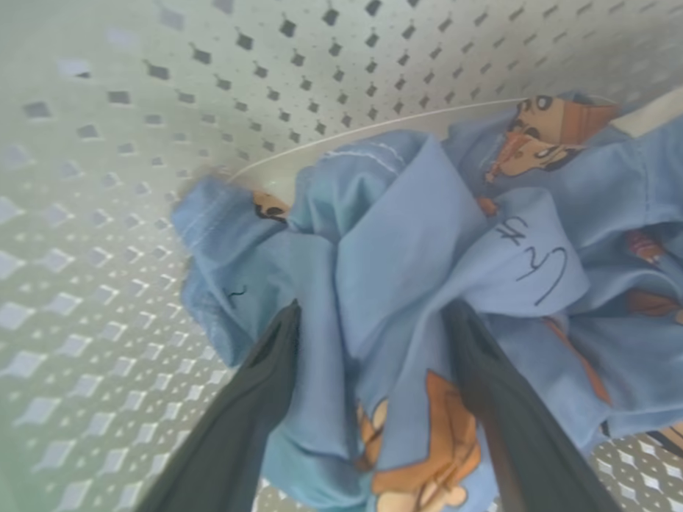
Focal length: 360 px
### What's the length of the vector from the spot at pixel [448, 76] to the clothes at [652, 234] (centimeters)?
8.0 cm

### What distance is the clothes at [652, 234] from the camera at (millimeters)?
94 mm

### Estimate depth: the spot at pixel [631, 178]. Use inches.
3.8 in

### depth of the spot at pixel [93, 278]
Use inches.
4.5 in

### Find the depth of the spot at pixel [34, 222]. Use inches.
3.7 in

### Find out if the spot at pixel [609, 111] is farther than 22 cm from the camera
no

